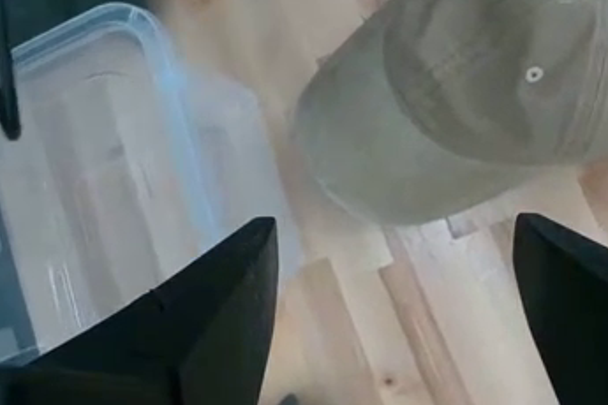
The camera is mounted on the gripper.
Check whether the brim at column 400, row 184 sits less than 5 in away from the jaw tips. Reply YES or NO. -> NO
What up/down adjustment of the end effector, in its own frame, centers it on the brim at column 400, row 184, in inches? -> down by 3.5
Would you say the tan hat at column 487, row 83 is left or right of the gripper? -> right
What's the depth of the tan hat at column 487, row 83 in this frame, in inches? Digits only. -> 12.2
